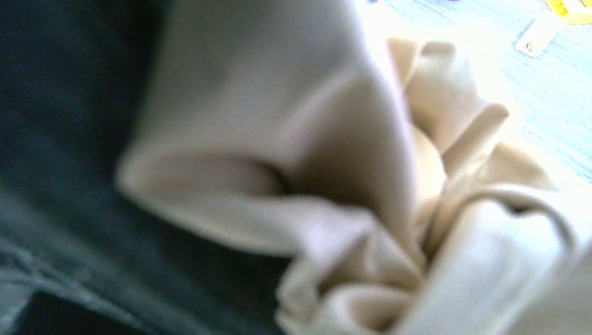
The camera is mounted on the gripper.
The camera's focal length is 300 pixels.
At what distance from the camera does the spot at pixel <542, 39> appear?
33.8 cm
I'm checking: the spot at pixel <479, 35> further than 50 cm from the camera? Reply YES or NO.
NO
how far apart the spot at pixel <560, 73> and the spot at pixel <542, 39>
5.2 cm
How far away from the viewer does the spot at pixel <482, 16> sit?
34.9 cm
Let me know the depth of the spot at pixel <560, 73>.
31.4 cm
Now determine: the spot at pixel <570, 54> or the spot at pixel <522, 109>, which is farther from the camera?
the spot at pixel <570, 54>
